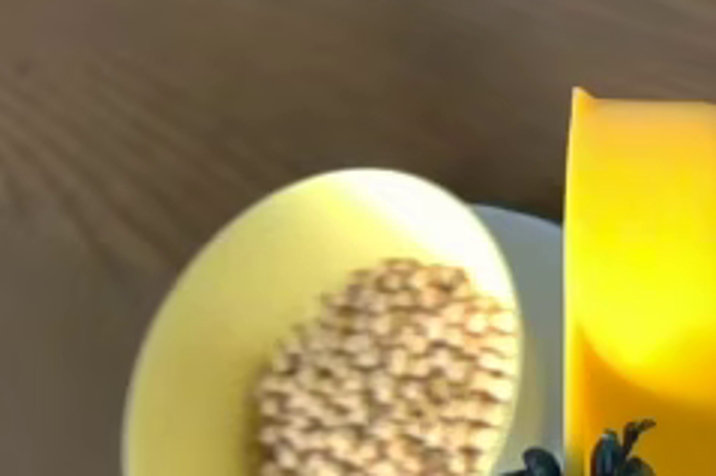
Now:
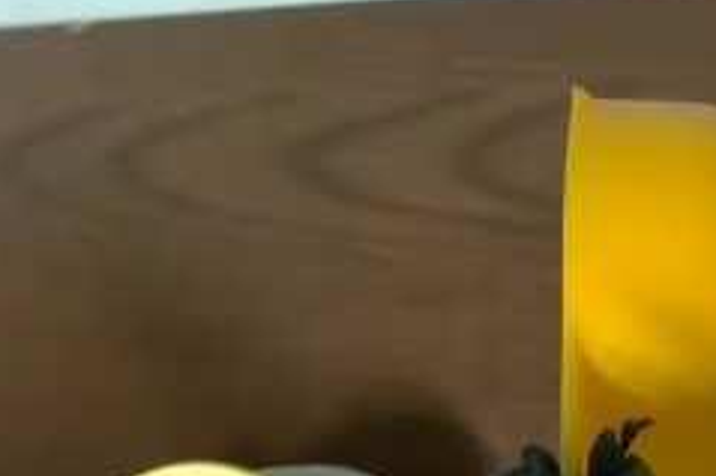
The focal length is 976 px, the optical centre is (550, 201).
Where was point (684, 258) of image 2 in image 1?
moved
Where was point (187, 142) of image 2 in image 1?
out of view
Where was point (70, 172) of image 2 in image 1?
out of view
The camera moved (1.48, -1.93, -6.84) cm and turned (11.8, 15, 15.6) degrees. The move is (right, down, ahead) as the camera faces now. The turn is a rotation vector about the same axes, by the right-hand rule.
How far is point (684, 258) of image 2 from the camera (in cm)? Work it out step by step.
In image 1: it moved, so can't triangulate
Depth by eye ~ 12.3 cm
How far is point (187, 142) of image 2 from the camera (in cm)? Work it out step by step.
In image 1: out of view, so can't triangulate
Depth by eye ~ 51.9 cm
